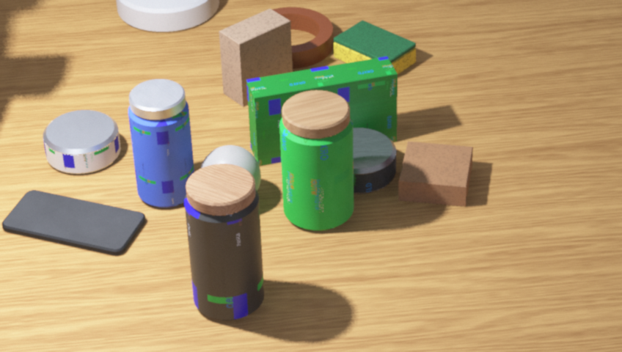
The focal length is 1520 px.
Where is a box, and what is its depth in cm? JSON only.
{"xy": [436, 174], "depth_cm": 165.3}
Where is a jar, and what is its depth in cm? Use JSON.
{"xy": [161, 141], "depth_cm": 160.3}
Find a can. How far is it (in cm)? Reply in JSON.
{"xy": [81, 141], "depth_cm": 170.5}
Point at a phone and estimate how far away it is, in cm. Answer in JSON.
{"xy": [74, 222], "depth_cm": 163.2}
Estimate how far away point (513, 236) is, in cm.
160.9
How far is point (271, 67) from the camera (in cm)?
181.3
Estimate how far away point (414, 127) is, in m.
1.77
